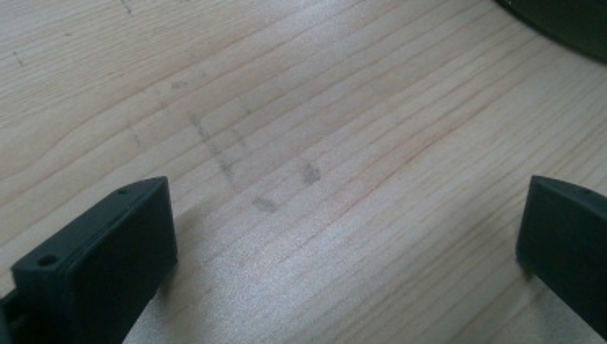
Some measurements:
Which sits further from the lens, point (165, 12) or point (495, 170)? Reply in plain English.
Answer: Point (165, 12) sits farther back.
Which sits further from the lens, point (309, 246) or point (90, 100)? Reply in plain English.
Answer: Point (90, 100) sits farther back.
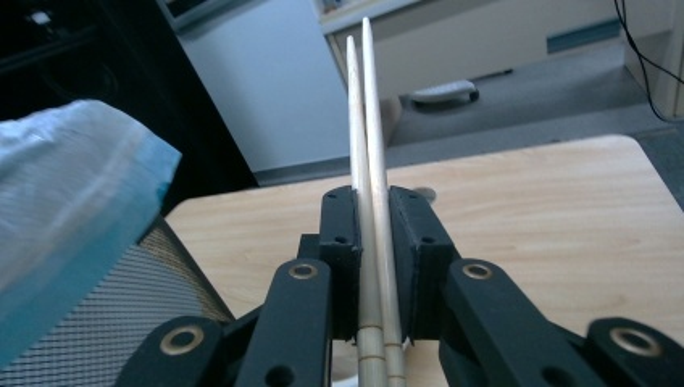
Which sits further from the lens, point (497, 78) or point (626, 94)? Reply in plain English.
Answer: Point (497, 78) sits farther back.
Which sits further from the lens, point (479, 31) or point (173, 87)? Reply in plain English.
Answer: Point (173, 87) sits farther back.
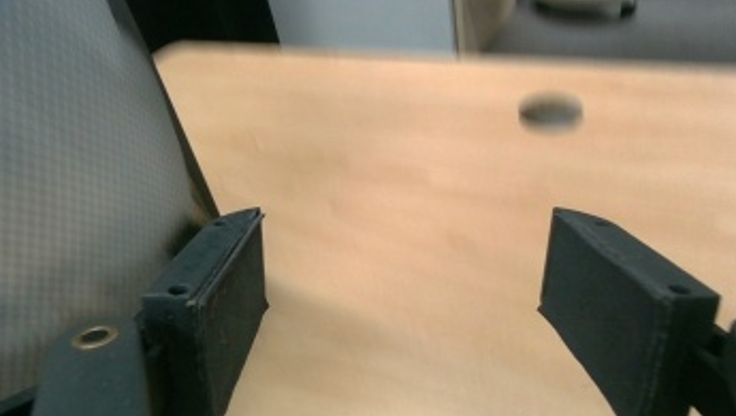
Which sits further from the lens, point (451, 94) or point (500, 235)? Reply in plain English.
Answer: Point (451, 94) sits farther back.
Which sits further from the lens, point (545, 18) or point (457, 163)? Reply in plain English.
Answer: Point (545, 18) sits farther back.
